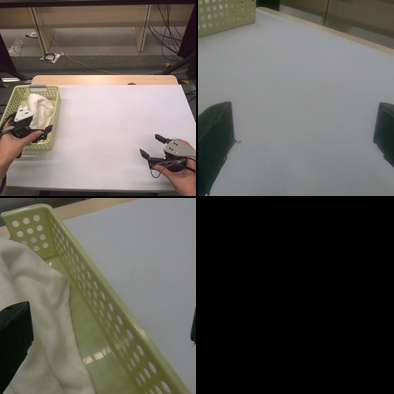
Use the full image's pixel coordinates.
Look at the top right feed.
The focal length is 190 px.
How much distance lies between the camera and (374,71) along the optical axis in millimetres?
341

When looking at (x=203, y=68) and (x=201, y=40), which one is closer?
(x=203, y=68)

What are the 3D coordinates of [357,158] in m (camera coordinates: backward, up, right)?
(-0.188, -0.060, 0.060)

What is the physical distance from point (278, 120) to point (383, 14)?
1645mm

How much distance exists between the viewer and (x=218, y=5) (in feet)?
1.284

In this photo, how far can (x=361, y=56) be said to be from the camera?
384 millimetres

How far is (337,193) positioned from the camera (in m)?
0.158

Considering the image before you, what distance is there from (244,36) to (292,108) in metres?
0.257

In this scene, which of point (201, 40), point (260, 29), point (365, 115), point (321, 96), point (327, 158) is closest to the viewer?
point (327, 158)

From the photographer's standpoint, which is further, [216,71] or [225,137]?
[216,71]

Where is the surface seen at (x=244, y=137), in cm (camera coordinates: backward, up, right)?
(-19.4, -4.2, -5.3)

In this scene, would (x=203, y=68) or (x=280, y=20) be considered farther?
(x=280, y=20)

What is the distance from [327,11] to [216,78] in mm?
1740

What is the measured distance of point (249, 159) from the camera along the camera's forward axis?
17.4 cm

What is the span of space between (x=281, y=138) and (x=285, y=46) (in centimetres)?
24.8

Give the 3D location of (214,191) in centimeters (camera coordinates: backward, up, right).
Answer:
(-14.9, -7.6, -6.6)

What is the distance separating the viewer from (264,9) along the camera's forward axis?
2.228ft

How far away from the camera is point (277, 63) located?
330mm

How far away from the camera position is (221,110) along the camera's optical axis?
3.29 inches

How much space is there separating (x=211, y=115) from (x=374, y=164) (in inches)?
6.47

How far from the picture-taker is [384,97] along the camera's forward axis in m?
0.278

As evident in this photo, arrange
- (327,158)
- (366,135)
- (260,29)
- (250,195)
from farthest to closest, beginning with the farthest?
(260,29) → (366,135) → (327,158) → (250,195)

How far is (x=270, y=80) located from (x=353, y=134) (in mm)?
144
